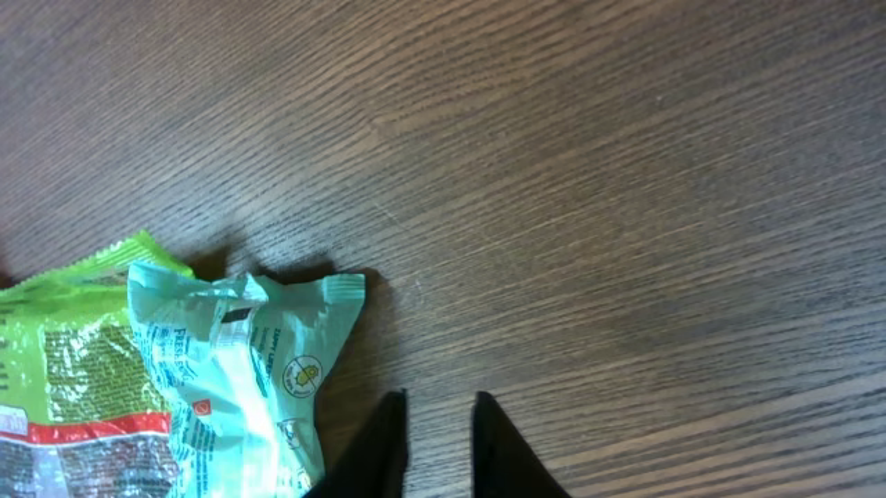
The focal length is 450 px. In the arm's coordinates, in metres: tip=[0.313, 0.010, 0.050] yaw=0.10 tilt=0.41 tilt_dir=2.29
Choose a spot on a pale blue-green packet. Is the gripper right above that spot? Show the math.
Pale blue-green packet: pixel (241, 336)
Where the gripper would land: (483, 331)
Error right in the image: about -0.075 m
Error up in the image: about 0.000 m
Image right, in the arm's axes = (cos(yaw), sin(yaw)) = (cos(0.10), sin(0.10)) = (0.995, 0.100)
Image up, in the arm's axes = (-sin(yaw), cos(yaw)) = (-0.100, 0.995)
Move = error right * image right + error up * image up = -0.075 * (0.995, 0.100) + 0.000 * (-0.100, 0.995) = (-0.075, -0.007) m
Goal = tip + move = (0.313, 0.010) + (-0.075, -0.007) = (0.238, 0.003) m
Distance to move = sqrt((-0.075)^2 + (-0.007)^2) = 0.075 m
Lined up (within 0.02 m)? 0.075 >= 0.02, so no
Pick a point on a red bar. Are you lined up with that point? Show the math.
Red bar: pixel (140, 422)
Where the gripper would land: (483, 331)
Error right in the image: about -0.133 m
Error up in the image: about -0.043 m
Image right, in the arm's axes = (cos(yaw), sin(yaw)) = (cos(0.10), sin(0.10)) = (0.995, 0.100)
Image up, in the arm's axes = (-sin(yaw), cos(yaw)) = (-0.100, 0.995)
Move = error right * image right + error up * image up = -0.133 * (0.995, 0.100) + (-0.043) * (-0.100, 0.995) = (-0.128, -0.056) m
Goal = tip + move = (0.313, 0.010) + (-0.128, -0.056) = (0.185, -0.046) m
Distance to move = sqrt((-0.128)^2 + (-0.056)^2) = 0.140 m
Lined up (within 0.02 m)? 0.140 >= 0.02, so no
